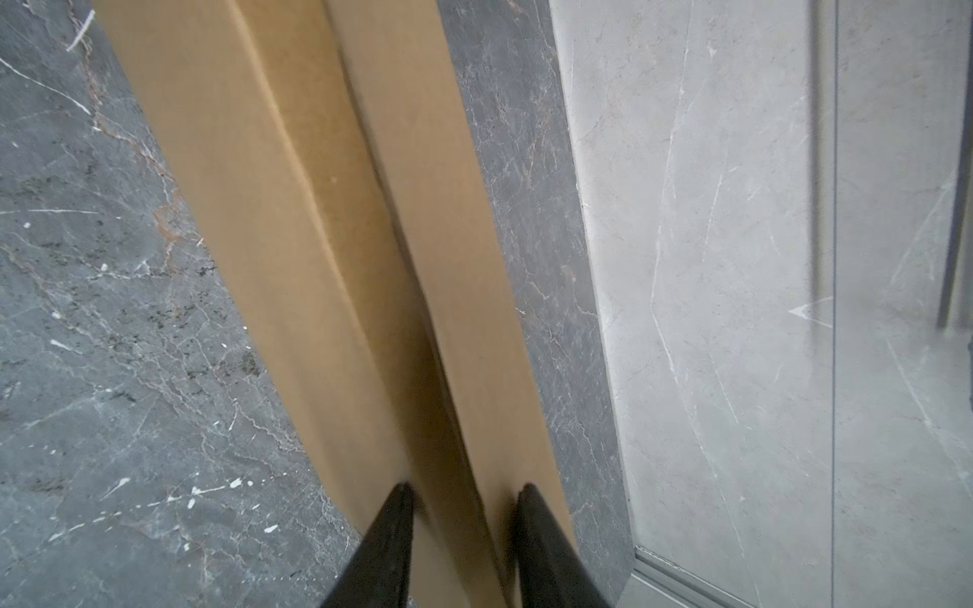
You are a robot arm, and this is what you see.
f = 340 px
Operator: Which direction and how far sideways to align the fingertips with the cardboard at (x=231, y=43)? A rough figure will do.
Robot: left 46 mm
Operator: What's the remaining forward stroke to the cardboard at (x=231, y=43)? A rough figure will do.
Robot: 15 mm
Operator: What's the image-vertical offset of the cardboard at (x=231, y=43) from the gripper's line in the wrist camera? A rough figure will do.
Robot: up 100 mm
